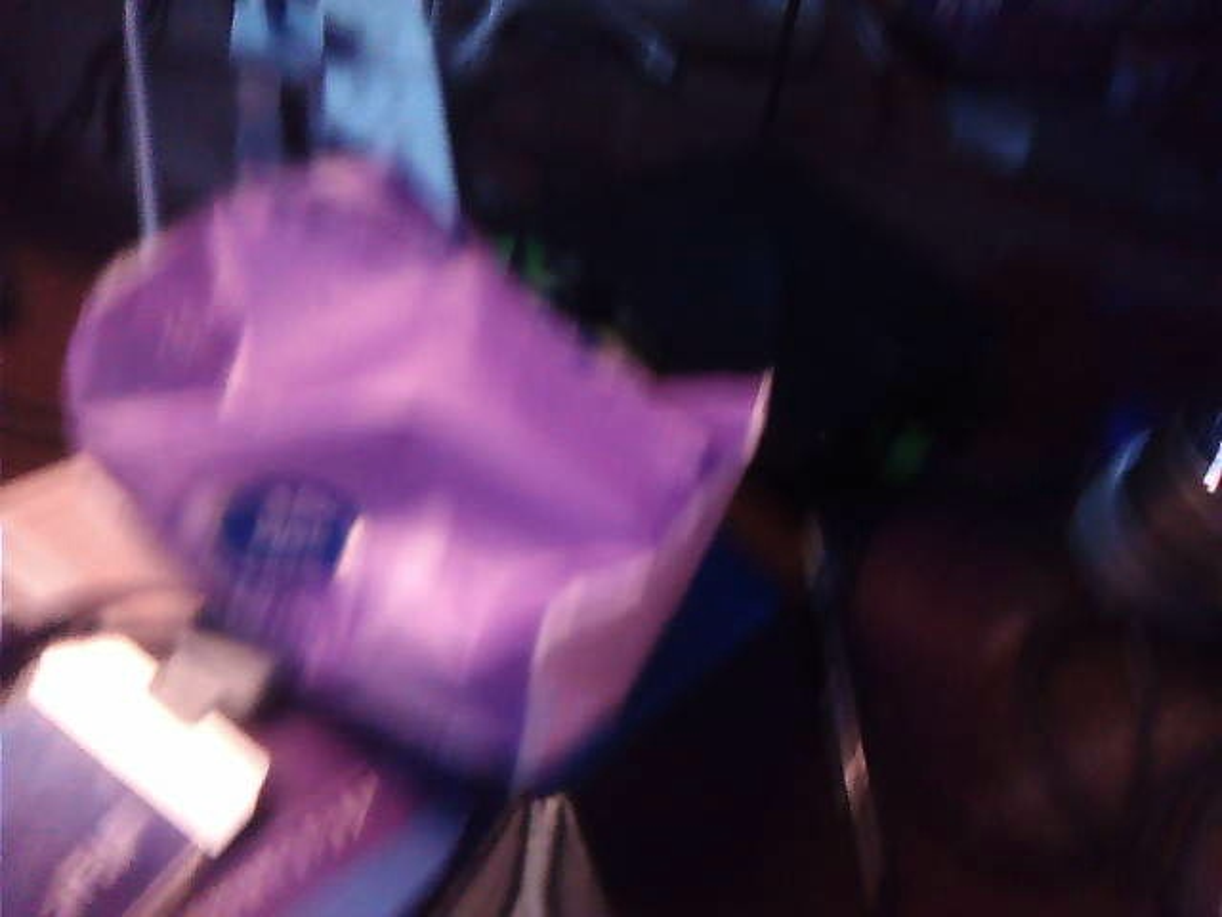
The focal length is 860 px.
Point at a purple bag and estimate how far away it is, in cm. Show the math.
Pixel: (422, 495)
Edges: (93, 294), (671, 611)
Size in the image = sqrt((671 - 93)^2 + (611 - 294)^2) = 659 px
Physical size: about 13.9 cm
Depth = focal length * physical size / size in the image = 860 * 13.9 / 659 = 18.1 cm
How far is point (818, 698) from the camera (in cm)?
26.0
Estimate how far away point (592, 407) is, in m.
0.18
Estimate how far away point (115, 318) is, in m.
0.18
